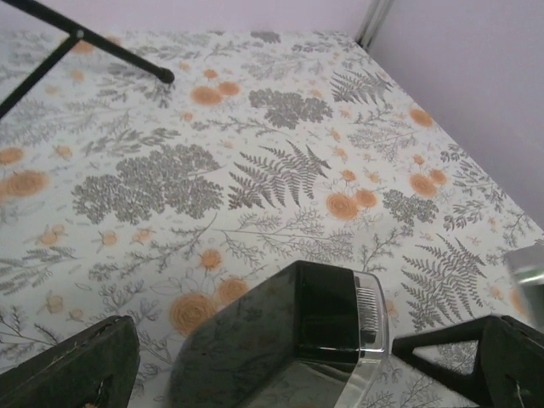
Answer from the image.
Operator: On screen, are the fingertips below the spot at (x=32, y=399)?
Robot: No.
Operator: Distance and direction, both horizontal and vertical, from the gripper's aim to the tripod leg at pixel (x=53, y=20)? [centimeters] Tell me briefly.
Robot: About 22.0 centimeters to the left and 8.1 centimeters up.
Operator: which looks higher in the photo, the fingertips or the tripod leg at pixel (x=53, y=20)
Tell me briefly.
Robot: The tripod leg at pixel (x=53, y=20) is higher in the photo.
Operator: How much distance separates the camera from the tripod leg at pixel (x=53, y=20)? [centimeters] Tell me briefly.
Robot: Estimated at 31.2 centimeters.
